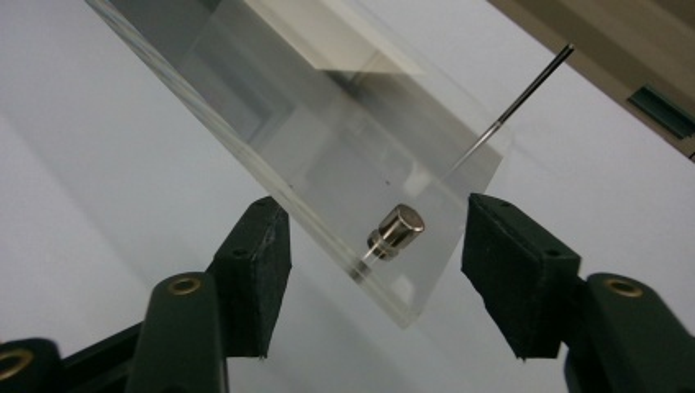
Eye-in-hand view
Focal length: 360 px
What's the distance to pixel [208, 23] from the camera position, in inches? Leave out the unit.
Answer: 8.6
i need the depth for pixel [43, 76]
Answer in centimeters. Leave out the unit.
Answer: 15.6
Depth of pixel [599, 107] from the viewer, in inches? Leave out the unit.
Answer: 14.2
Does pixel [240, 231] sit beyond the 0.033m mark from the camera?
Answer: yes
